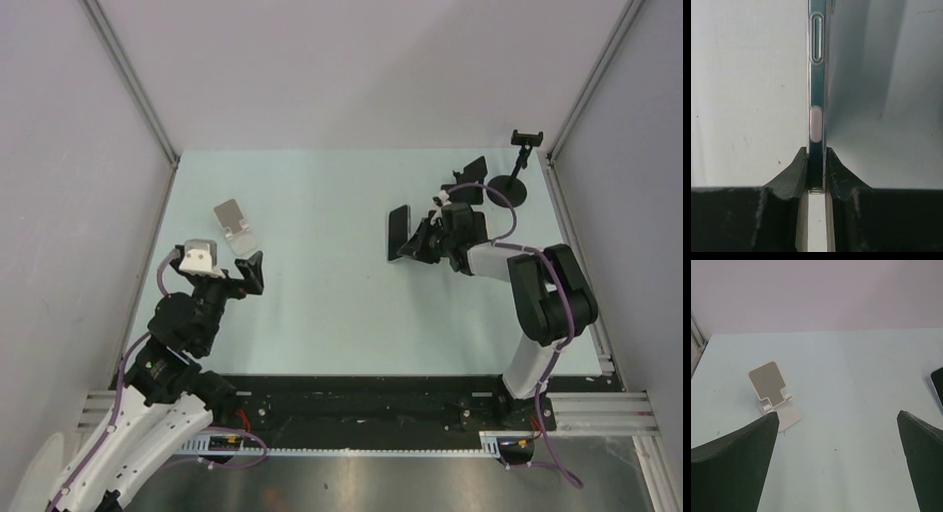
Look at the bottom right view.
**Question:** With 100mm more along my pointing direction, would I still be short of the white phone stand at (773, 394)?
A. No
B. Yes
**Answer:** B.

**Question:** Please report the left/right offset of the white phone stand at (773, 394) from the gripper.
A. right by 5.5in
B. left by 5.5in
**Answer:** B.

